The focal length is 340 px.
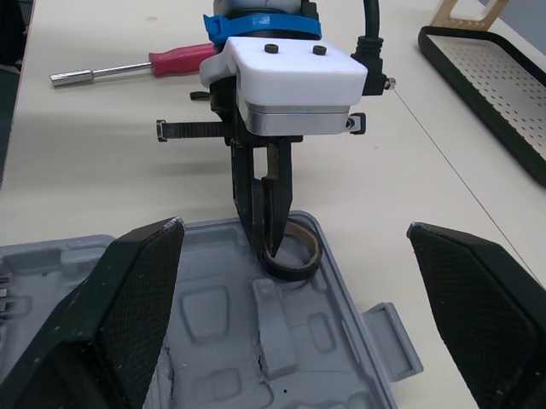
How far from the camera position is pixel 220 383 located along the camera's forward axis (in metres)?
0.180

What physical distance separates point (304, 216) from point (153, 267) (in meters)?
0.167

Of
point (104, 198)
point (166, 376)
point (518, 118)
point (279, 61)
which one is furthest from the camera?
point (518, 118)

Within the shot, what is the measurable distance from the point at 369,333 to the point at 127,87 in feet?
0.956

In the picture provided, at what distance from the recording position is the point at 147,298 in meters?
0.073

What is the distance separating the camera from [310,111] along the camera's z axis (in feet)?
0.407

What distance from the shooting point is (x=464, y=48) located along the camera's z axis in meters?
0.490

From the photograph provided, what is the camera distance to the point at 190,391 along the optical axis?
0.174m

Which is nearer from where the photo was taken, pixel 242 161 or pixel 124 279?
pixel 124 279

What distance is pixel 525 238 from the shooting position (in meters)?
0.303

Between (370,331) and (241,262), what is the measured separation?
0.090 m

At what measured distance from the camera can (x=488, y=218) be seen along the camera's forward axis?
309mm

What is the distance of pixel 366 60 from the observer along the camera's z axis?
0.136 m

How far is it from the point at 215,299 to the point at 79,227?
0.341 feet

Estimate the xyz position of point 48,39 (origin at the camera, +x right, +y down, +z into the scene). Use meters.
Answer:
(-0.222, -0.166, 0.328)

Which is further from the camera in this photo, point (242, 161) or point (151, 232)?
point (242, 161)

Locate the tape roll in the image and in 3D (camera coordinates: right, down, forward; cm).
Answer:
(300, 256), at (1.9, 3.5, 22.7)

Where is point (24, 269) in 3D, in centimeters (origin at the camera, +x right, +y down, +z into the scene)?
(-14.0, 3.6, 18.7)
